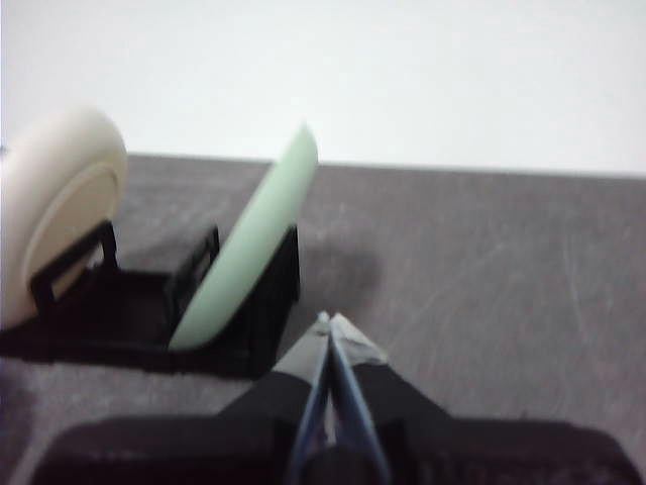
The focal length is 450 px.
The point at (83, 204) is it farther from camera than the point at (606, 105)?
No

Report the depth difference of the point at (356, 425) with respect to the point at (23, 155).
-19.5 centimeters

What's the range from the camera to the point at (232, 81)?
75.7 centimeters

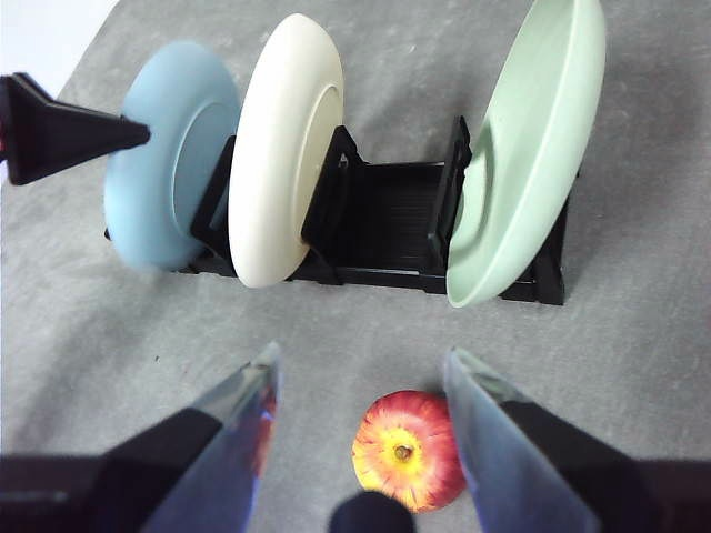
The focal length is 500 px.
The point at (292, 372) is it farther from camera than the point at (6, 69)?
No

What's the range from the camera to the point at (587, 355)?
32.3 centimeters

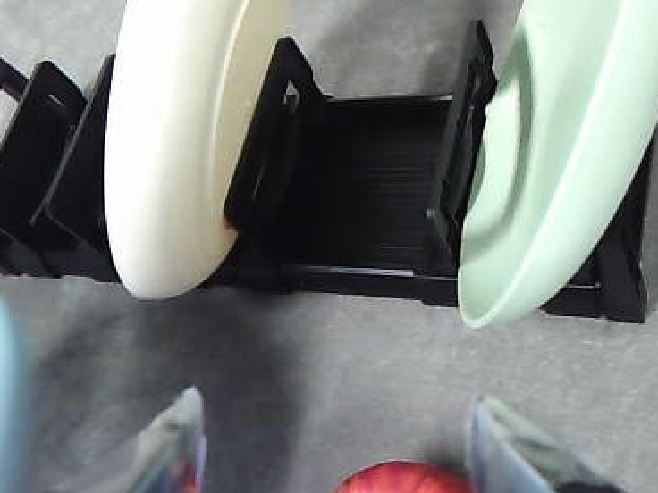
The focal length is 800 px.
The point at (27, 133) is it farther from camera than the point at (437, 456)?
Yes

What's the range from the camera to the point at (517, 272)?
24.9 centimeters

